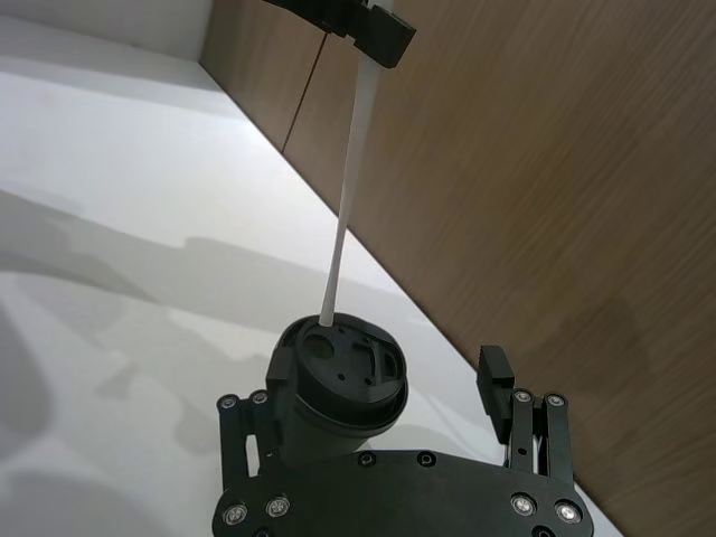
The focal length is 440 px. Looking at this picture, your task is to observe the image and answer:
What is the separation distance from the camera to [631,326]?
0.378 metres

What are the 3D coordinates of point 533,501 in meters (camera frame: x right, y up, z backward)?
(0.043, -0.058, -0.108)

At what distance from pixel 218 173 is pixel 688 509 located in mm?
613

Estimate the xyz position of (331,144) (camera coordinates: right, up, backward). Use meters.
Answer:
(-0.041, 0.179, -0.636)

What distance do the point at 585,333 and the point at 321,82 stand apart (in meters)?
0.486

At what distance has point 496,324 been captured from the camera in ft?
1.551

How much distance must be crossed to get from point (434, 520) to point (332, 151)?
58.1cm

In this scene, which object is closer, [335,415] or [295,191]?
[335,415]

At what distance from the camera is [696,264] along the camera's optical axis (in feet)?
1.119

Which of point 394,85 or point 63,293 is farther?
point 394,85

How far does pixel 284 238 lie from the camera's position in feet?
1.764

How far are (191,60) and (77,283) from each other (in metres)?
0.723

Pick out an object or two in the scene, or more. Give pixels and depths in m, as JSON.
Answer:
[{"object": "cup", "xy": [337, 386], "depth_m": 0.249}]

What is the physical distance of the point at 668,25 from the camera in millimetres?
339

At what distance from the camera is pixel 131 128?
594mm

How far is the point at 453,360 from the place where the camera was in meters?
0.490

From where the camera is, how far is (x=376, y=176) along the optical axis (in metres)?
0.577

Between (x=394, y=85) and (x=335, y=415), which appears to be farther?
(x=394, y=85)
